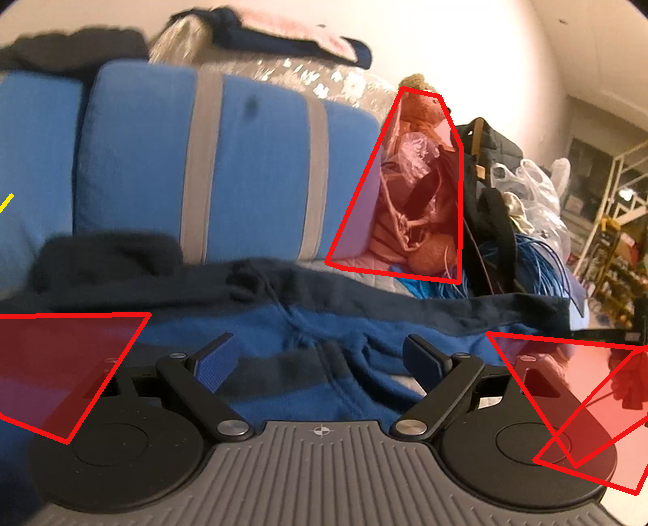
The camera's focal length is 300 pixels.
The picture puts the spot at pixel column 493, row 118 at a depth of 50.0 inches.
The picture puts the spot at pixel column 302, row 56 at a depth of 19.3 inches.
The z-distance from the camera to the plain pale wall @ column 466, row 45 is 36.2 inches.
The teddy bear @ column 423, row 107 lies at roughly 30.1 inches from the camera.
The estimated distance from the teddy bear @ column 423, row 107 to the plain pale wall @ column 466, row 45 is 24.1 inches.
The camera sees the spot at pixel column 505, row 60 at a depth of 43.1 inches.
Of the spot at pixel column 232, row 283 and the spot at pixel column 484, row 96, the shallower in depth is the spot at pixel column 232, row 283.
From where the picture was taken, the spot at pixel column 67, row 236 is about 10.6 inches away.
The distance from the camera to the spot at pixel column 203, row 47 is 15.5 inches.
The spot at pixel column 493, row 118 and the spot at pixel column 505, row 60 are 14.3 inches apart.
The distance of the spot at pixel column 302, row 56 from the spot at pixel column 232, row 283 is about 18.1 inches.
